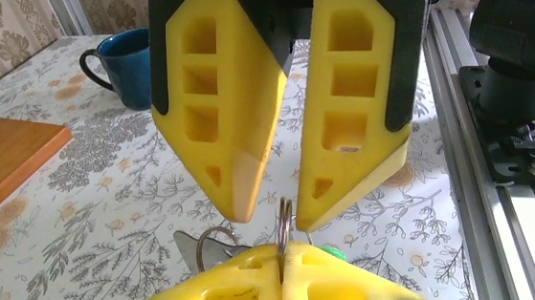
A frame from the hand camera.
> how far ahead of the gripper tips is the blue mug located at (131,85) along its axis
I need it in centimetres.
38.4 cm
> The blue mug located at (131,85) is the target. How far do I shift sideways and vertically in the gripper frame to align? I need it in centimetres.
Left 18.9 cm, down 8.9 cm
